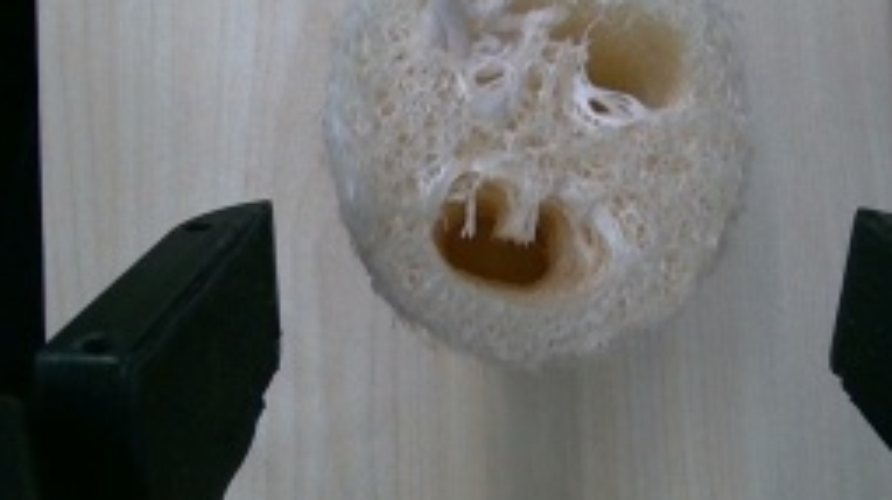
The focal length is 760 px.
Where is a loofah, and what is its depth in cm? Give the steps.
Location: (536, 145)
Endpoints: (331, 155), (743, 121)
Size in pixels = √((743 − 331)² + (155 − 121)²) = 413 px
Actual size ≈ 5.7 cm
Distance = focal length × actual size / size in pixels = 760 × 5.7 / 413 = 10.5 cm
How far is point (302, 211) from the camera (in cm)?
18.2
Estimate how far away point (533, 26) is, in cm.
10.1
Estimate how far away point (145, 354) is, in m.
0.07
